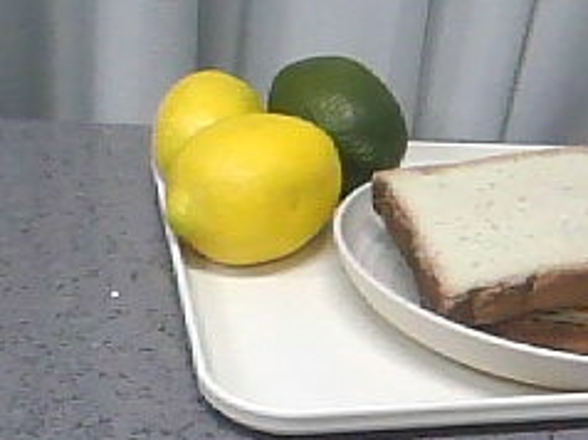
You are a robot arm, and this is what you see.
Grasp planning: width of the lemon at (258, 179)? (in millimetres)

74

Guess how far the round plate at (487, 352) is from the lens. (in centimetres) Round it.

45

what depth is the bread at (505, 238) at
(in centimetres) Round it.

49

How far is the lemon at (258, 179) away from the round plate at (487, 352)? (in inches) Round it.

5

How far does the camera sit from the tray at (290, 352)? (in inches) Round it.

18

